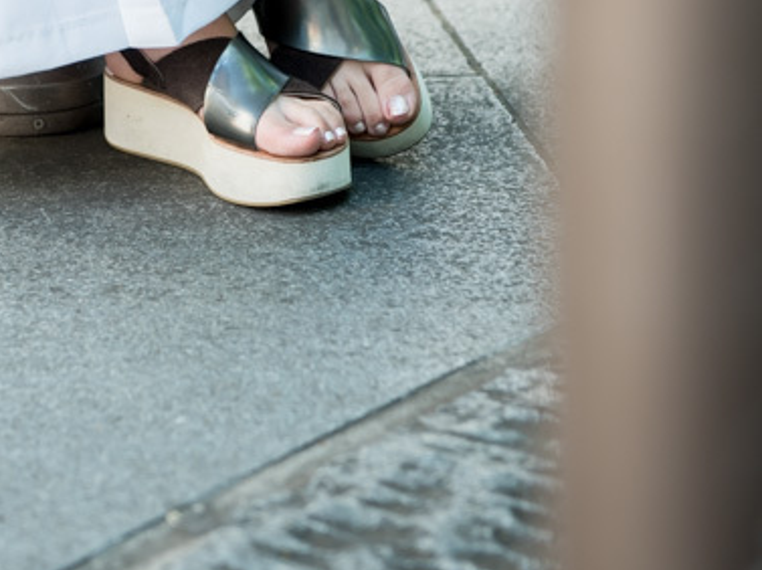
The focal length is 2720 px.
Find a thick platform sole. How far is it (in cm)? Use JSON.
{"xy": [213, 154], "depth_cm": 211.8}
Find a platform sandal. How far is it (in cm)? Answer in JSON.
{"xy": [338, 37], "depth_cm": 219.5}
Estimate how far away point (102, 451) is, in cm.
174.3
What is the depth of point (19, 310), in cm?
193.6
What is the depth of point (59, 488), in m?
1.704
